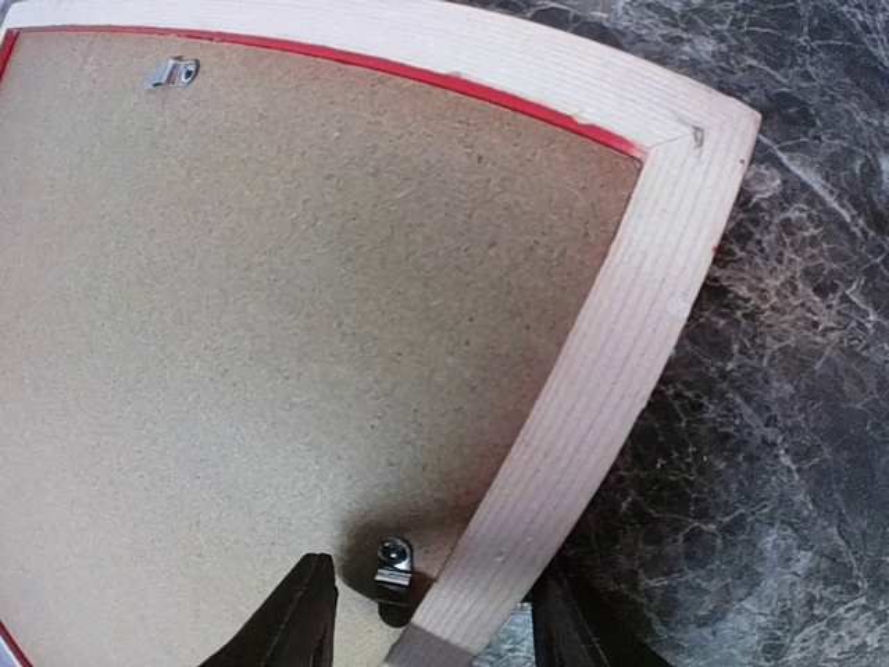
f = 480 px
**Question:** Question for the scene: gripper goes 20 cm ahead in its facing direction — is the small metal clip located at (177, 72) still beyond it? Reply YES or NO.
**Answer:** NO

**Question:** How far left/right must the TCP travel to sit in line with the small metal clip located at (177, 72)? Round it.
**Answer:** Left: 7 cm

**Question:** in gripper-cam coordinates, is the small metal clip located at (177, 72) an up move or a down move?
**Answer:** Up

